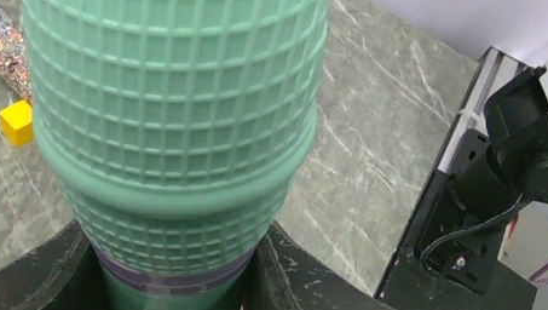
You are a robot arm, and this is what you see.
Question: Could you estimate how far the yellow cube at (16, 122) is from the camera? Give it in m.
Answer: 0.411

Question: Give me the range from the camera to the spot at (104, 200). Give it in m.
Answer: 0.072

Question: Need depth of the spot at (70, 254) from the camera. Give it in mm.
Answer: 95

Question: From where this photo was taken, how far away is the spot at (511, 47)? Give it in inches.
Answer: 29.4

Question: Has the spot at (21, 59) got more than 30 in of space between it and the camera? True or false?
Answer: False.

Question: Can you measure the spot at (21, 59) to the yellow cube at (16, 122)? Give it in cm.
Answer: 6.0

